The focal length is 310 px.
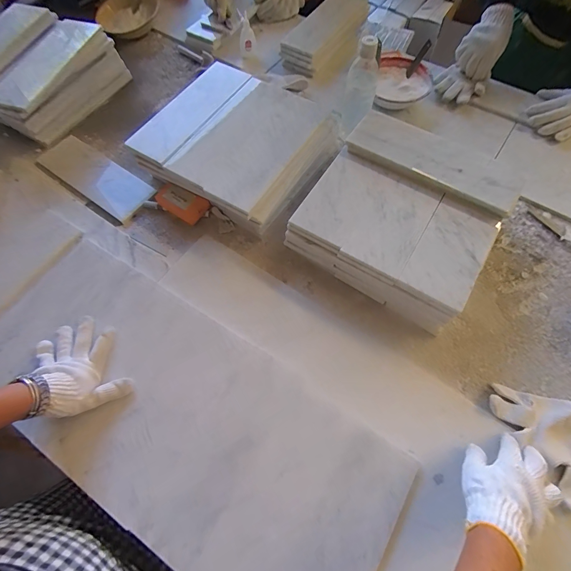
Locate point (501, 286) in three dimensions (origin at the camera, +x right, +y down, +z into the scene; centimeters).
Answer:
(39.9, 0.3, 58.0)

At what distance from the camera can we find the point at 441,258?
0.495m

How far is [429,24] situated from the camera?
1.296 metres

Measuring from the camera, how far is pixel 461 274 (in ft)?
1.583

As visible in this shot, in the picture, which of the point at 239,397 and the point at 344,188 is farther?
the point at 344,188

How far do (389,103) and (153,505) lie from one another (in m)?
0.878

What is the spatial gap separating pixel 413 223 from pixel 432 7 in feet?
4.648

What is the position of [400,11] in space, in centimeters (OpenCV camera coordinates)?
(49.6, -118.5, 136.2)

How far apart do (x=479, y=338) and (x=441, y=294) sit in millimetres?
147

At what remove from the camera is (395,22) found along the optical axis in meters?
1.325

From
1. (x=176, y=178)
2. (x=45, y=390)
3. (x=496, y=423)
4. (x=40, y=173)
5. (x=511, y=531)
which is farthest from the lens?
(x=40, y=173)

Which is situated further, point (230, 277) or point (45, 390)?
point (230, 277)

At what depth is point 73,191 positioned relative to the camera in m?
0.738

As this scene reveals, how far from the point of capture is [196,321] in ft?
1.798

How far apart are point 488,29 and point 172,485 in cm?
106.6

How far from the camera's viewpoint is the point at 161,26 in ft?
2.719

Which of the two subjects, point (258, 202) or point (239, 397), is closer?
point (239, 397)

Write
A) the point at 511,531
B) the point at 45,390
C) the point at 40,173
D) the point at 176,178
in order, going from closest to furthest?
1. the point at 511,531
2. the point at 45,390
3. the point at 176,178
4. the point at 40,173

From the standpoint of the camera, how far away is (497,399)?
483 millimetres

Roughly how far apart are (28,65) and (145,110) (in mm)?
237

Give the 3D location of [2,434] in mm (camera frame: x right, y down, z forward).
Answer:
(-822, 433, 914)

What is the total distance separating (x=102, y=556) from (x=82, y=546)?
2.7 centimetres

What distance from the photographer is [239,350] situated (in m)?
0.527
